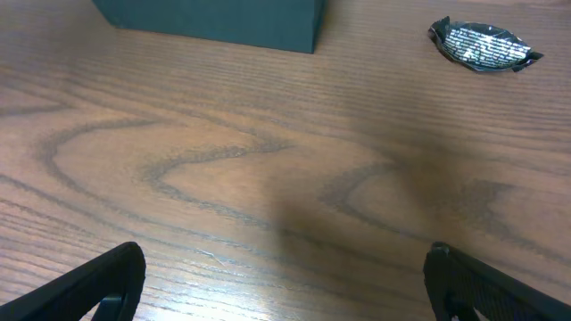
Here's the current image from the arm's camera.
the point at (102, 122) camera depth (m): 0.241
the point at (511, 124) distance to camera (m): 0.220
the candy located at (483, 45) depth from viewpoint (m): 0.224
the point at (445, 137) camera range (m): 0.218
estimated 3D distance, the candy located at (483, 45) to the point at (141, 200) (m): 0.288
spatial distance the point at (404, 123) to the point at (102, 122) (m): 0.247
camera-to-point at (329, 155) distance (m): 0.218
